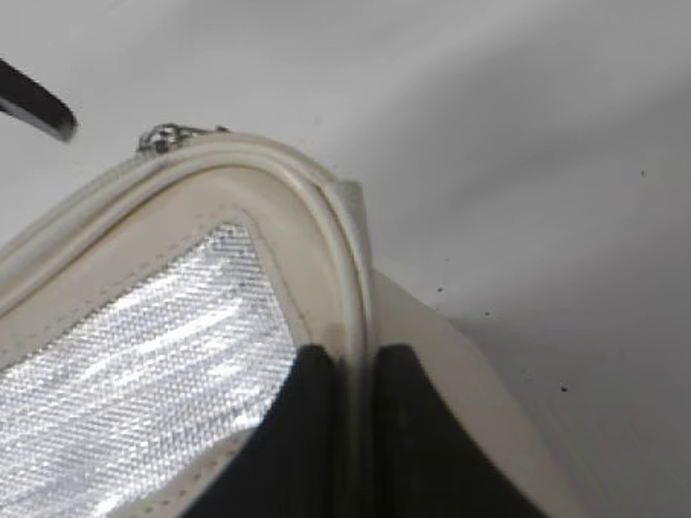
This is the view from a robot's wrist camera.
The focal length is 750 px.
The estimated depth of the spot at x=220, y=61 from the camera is 33.1 cm.
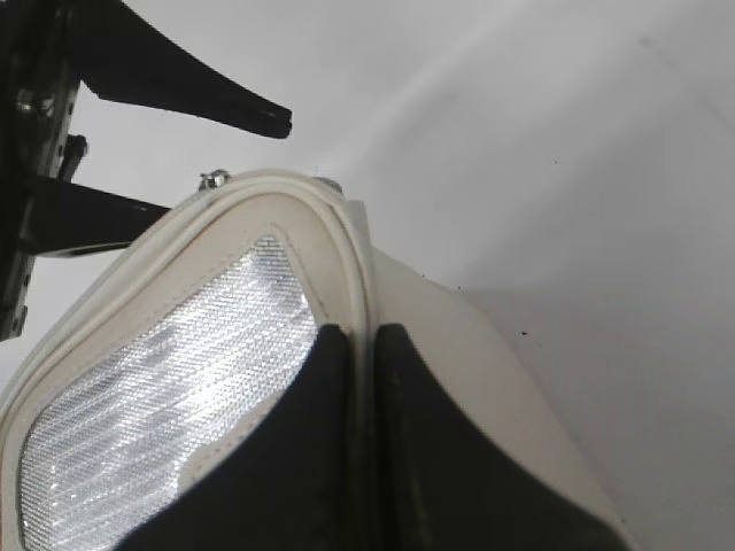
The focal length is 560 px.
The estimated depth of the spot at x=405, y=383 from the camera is 9.2 cm.
